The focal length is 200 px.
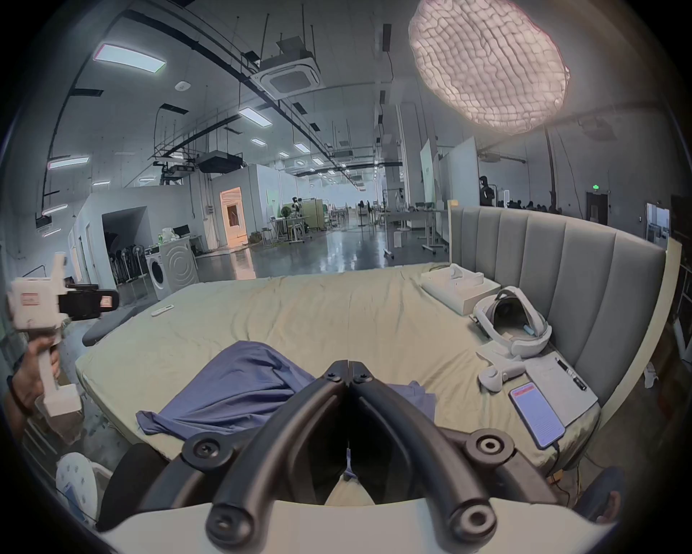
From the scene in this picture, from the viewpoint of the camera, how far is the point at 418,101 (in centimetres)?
438.8

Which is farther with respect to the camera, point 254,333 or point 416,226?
point 416,226

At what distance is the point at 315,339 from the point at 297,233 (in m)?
6.104

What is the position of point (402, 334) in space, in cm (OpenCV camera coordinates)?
(17.0, 17.1, 58.4)

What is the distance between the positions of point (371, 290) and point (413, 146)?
18.828ft

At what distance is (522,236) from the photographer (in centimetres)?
49.2

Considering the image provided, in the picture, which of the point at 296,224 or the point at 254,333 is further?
the point at 296,224

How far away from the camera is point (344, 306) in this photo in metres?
0.800

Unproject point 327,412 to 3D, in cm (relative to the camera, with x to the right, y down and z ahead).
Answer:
(-0.7, 5.4, 7.1)

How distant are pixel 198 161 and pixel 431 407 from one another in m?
7.841

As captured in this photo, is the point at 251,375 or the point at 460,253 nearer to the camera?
the point at 251,375

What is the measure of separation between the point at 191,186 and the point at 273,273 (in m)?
5.993

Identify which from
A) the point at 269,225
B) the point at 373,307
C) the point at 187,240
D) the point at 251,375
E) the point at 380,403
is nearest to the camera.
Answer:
the point at 380,403

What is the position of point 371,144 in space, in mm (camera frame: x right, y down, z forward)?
(907, -4665, 6234)

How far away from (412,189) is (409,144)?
1369mm

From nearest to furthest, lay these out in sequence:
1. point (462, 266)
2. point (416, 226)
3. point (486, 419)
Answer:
point (486, 419) < point (462, 266) < point (416, 226)

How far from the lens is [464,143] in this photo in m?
2.198

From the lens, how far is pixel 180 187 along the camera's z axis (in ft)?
17.536

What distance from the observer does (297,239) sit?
19.704ft

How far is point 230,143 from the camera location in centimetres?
548.3

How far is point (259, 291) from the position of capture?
1046 millimetres

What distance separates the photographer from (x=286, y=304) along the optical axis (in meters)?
0.870

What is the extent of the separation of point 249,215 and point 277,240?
1608 mm
